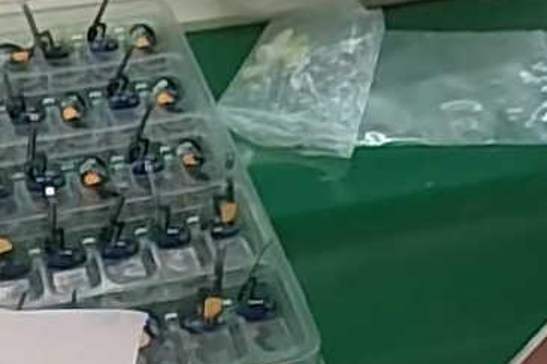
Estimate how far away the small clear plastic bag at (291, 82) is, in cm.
50.7
